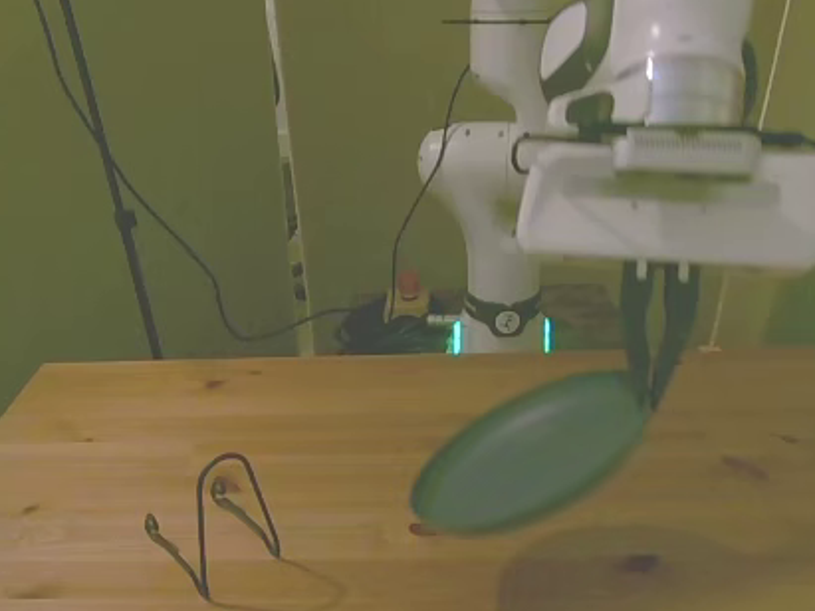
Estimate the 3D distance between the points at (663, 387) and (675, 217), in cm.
11.3
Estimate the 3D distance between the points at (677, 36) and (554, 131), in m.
0.093
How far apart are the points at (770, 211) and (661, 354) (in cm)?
11.3
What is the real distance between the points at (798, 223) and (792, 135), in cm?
6.3
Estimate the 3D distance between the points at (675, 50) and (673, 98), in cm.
3.1
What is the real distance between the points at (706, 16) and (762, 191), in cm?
11.5
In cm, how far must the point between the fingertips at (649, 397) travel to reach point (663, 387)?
1.5
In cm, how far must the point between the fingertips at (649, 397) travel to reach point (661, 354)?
3.1
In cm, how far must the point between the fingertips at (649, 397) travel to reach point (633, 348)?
3.6
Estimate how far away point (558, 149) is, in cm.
51.9
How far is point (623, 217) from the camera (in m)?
0.517
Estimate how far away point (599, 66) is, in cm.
55.5
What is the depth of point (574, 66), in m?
0.567
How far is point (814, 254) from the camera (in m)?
0.495
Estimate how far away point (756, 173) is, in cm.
50.4
